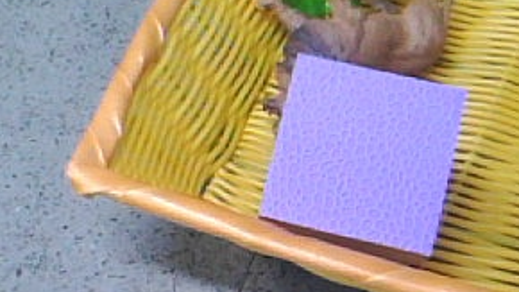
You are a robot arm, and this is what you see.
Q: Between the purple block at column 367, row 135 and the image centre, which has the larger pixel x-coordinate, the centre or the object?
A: the object
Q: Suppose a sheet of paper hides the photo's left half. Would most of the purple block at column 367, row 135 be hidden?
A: no
